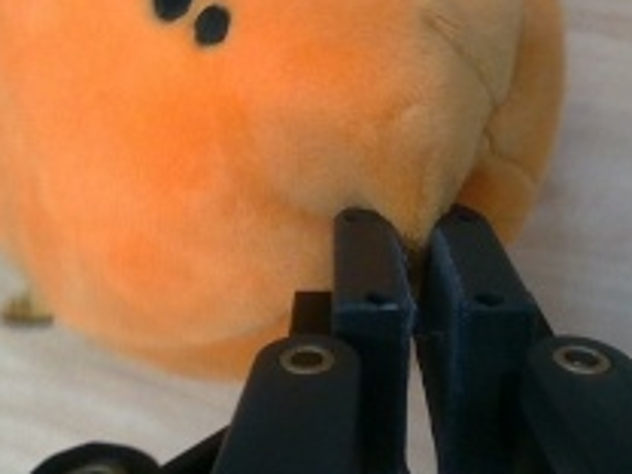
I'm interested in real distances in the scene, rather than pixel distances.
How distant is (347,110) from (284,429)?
50mm

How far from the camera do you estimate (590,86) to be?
17.9 centimetres

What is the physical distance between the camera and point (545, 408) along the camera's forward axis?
0.07m

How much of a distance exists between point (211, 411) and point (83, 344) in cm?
4.9

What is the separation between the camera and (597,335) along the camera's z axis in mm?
155

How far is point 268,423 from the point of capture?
0.06 metres

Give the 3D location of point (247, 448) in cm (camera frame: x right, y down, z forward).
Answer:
(-0.6, 1.9, 6.0)

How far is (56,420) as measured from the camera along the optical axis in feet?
0.64

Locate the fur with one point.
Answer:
[411,235]

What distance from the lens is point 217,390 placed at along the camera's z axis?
183mm

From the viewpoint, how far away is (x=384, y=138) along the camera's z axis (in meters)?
0.10

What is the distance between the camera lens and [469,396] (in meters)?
0.08

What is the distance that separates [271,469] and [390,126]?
5.4cm

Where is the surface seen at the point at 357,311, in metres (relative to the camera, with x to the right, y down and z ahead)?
(0.005, 0.008, 0.074)
